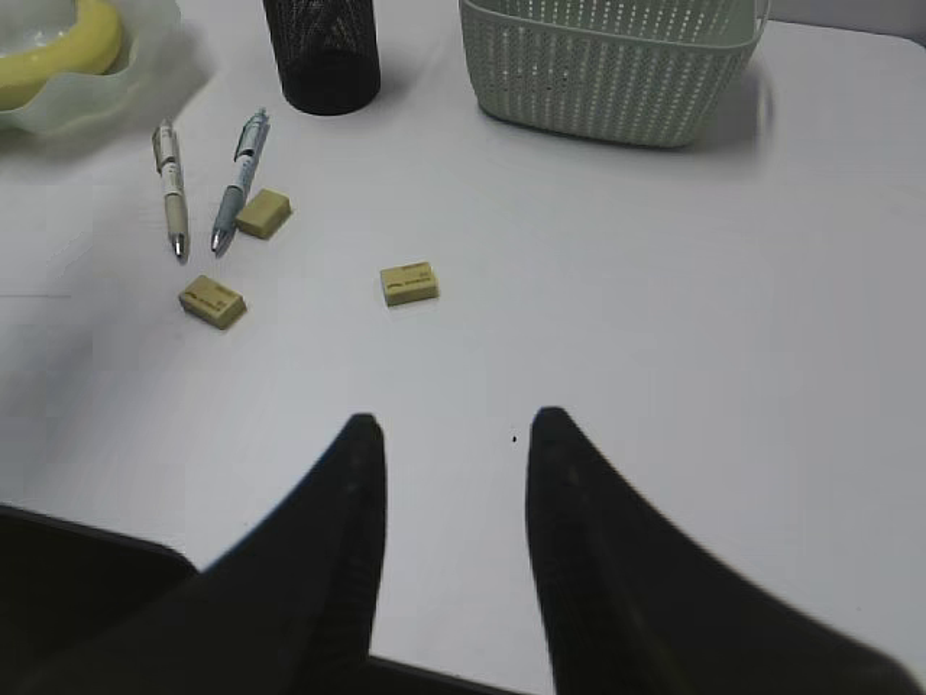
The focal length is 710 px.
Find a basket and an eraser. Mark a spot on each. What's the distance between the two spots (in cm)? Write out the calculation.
Basket: at (622, 71), depth ≈ 46.2 cm
Eraser: at (207, 300), depth ≈ 41.3 cm
Difference in the image plane ≈ 29.2 cm
Depth difference = 46.2 - 41.3 = 4.9 cm
Straight-line distance = √(difference in the image plane² + depth difference²) = √(29.2² + 4.9²) = 29.6 cm
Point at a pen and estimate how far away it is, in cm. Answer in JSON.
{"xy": [255, 131], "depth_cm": 51.3}
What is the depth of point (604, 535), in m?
0.08
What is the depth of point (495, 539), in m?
0.34
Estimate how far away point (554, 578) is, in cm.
10.1
